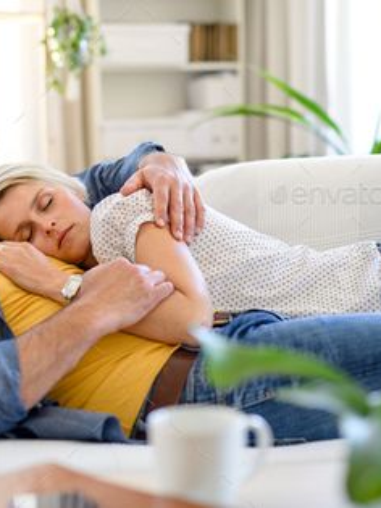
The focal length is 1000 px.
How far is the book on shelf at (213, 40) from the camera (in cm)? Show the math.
Edge pixels: (188, 42), (237, 42)
Physical size: about 20.3 cm
Size in pixels = 237 - 188 = 49 px
Depth = focal length * physical size / size in pixels = 1000 * 20.3 / 49 = 414.3 cm
